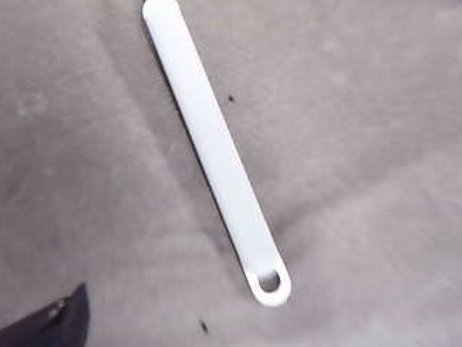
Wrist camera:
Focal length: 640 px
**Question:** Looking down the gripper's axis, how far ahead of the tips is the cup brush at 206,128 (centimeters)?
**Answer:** 20.2 centimeters

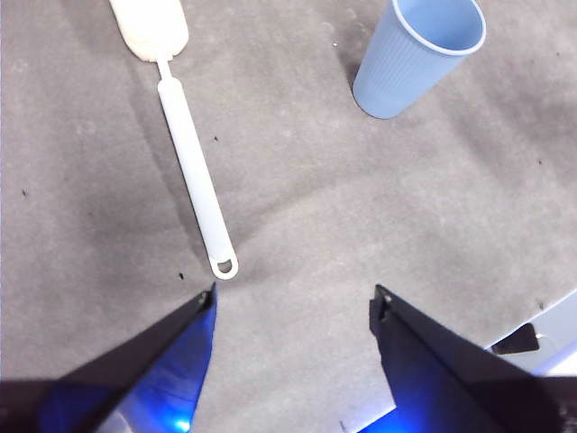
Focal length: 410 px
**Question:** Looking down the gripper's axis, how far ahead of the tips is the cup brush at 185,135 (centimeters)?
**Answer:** 21.6 centimeters

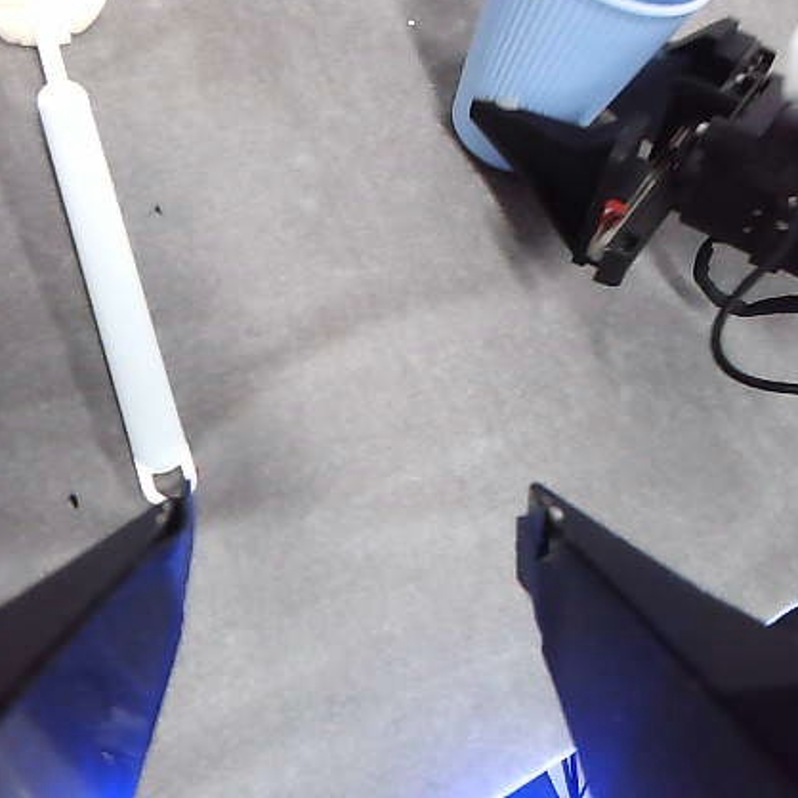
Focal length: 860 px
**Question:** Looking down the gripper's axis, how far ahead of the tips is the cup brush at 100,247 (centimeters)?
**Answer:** 20.3 centimeters

